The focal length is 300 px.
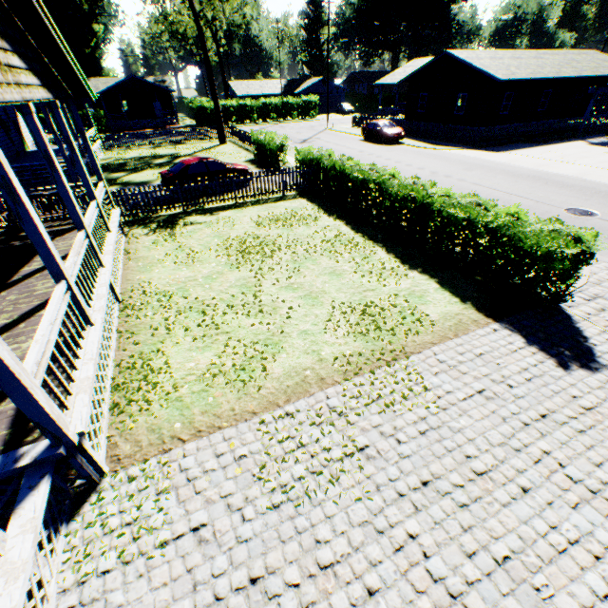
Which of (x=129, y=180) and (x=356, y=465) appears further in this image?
(x=129, y=180)

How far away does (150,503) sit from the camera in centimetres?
418

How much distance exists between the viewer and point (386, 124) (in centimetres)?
2800

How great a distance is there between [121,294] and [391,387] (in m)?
7.58

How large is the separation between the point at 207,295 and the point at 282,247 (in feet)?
11.5

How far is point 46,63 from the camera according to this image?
7.52m

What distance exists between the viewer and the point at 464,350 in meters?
6.36

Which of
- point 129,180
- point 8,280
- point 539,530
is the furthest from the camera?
point 129,180

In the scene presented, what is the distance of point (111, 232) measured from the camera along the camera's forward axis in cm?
941

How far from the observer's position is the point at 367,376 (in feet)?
19.2

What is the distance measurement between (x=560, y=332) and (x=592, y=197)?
11.9 m

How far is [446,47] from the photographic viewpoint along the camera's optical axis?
6538 centimetres

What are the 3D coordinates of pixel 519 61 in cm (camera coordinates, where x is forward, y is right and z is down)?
(2750, 1946, -2196)

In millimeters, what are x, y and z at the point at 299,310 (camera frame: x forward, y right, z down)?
(7680, -108, 156)

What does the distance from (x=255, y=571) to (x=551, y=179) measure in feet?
70.7

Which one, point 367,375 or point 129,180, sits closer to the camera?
point 367,375

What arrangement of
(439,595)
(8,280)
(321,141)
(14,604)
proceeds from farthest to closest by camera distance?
(321,141), (8,280), (439,595), (14,604)

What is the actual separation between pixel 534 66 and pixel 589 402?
35.2 m

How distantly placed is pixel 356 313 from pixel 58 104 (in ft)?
29.4

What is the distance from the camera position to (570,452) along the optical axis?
15.0 feet

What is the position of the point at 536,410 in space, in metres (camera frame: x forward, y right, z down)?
(5.14, 3.93, 1.81)

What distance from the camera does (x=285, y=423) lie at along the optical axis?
16.8 ft

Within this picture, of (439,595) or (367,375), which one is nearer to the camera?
(439,595)
